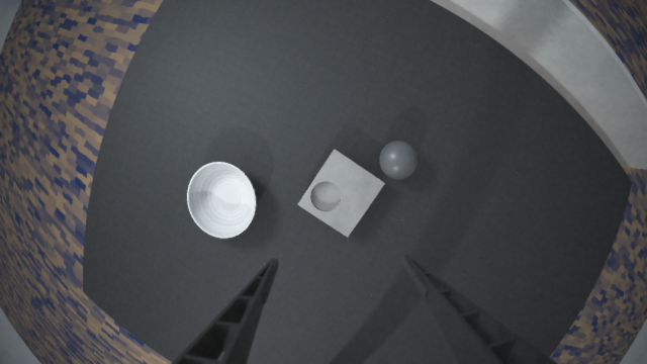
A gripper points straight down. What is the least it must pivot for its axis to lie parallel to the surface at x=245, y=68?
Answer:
90 degrees
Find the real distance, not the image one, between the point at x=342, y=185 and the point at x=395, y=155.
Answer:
4.0 in
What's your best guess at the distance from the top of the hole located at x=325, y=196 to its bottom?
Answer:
0.4 in
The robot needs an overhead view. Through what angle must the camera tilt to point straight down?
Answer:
6 degrees
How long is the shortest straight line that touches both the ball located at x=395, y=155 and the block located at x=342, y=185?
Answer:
0.5 in
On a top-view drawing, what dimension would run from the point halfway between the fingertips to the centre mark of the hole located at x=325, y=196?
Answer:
0.8 in
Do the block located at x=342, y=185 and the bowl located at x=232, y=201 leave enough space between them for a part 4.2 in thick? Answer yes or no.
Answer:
no
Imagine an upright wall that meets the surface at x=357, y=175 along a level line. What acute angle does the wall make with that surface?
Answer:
90 degrees
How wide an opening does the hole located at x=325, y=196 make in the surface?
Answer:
2.0 in
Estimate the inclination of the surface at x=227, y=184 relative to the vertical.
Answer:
87 degrees
